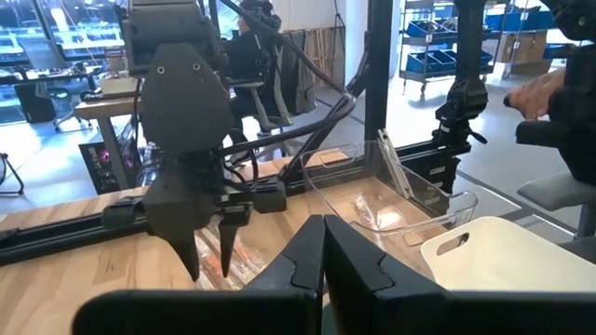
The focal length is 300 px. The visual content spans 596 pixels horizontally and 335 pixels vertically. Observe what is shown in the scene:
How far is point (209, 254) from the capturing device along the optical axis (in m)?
0.47

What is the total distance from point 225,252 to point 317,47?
4.49 meters

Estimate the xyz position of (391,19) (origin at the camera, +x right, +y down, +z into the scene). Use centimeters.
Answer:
(16.5, -27.2, 53.8)

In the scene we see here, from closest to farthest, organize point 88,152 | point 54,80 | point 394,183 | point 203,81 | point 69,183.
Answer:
point 203,81
point 394,183
point 88,152
point 69,183
point 54,80

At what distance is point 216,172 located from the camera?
272 mm

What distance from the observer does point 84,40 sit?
330.2 cm

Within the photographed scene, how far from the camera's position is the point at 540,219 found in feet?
6.03

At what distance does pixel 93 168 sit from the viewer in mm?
2216

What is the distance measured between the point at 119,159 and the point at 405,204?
1782 mm

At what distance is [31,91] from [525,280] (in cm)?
465.4

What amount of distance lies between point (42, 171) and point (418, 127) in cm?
375.6

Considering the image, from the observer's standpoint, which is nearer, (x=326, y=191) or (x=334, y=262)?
(x=334, y=262)

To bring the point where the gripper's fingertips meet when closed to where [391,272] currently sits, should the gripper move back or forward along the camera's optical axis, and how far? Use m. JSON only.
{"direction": "back", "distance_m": 0.045}

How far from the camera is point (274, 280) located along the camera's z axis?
0.197ft

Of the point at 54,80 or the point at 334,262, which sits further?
the point at 54,80

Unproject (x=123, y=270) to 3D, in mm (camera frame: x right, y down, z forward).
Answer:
(-266, 151, 450)

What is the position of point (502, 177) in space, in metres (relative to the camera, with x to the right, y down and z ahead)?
(1.570, 0.054, 2.318)

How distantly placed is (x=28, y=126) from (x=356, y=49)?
425.6 centimetres

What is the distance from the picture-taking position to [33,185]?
260.7cm

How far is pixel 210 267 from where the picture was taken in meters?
0.45

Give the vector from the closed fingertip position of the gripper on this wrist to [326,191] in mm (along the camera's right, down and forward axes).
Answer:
(45, 25, 519)

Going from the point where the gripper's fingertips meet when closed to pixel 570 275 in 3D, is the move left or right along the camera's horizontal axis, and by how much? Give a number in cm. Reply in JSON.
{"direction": "right", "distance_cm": 27.6}

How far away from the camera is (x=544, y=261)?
0.34 m

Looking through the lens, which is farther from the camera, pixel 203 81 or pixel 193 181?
pixel 193 181

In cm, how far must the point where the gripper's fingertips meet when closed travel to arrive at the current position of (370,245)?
3.2

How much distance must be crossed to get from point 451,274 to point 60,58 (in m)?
4.32

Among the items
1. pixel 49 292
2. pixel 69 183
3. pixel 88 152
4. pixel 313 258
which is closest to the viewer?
pixel 313 258
